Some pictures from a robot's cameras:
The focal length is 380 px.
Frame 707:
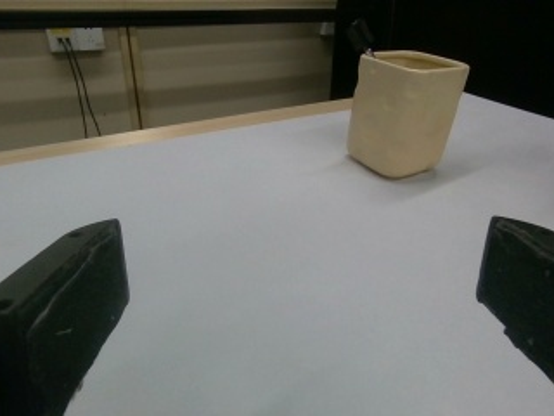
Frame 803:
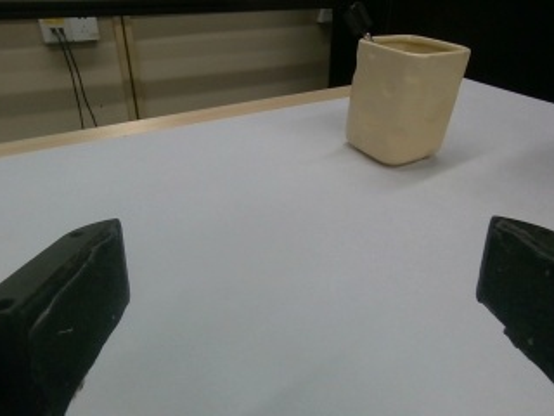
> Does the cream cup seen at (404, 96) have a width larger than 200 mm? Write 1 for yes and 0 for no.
0
